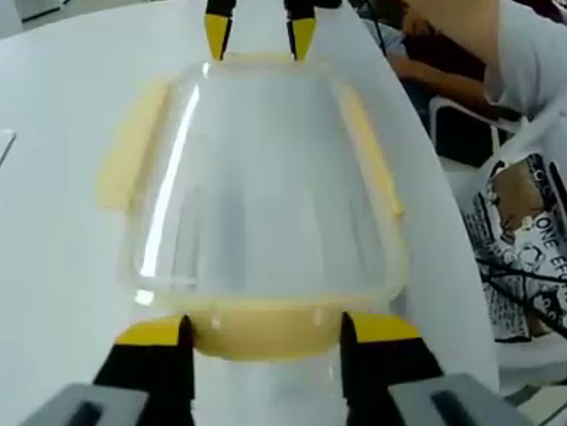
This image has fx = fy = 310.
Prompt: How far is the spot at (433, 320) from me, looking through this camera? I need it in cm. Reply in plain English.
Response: In this image, the depth of the spot at (433, 320) is roughly 22.8 centimeters.

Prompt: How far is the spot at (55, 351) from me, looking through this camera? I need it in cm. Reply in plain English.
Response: In this image, the depth of the spot at (55, 351) is roughly 18.9 centimeters.

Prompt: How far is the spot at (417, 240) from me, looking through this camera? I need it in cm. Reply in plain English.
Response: In this image, the depth of the spot at (417, 240) is roughly 26.6 centimeters.

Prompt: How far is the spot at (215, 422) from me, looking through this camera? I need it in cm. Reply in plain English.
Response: In this image, the depth of the spot at (215, 422) is roughly 18.1 centimeters.

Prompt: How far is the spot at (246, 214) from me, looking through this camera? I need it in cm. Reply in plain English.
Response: In this image, the depth of the spot at (246, 214) is roughly 22.1 centimeters.

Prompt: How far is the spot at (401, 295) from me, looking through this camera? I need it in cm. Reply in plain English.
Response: In this image, the depth of the spot at (401, 295) is roughly 23.9 centimeters.

